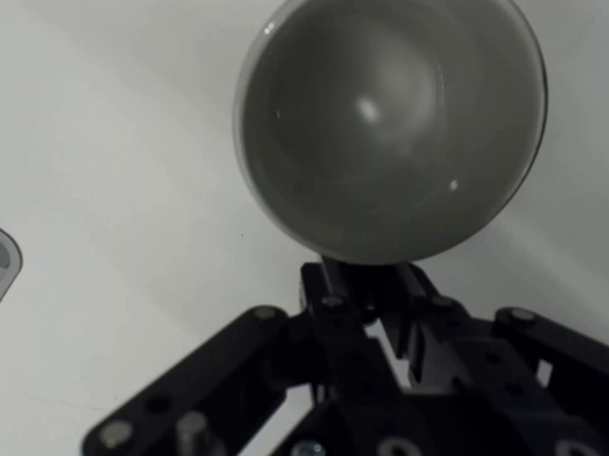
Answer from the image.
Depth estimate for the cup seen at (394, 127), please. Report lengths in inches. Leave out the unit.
8.3
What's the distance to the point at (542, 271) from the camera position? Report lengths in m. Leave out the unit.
0.258
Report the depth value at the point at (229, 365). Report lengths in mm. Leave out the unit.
101
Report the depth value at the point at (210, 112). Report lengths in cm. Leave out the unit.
23.9
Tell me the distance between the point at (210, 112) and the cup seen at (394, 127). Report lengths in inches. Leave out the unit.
3.7
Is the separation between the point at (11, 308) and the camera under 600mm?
yes
